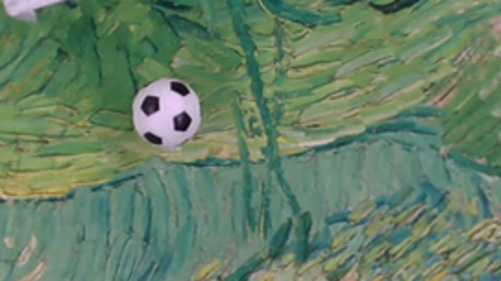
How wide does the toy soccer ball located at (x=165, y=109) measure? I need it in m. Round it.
0.03
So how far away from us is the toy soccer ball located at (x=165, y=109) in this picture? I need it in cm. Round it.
41
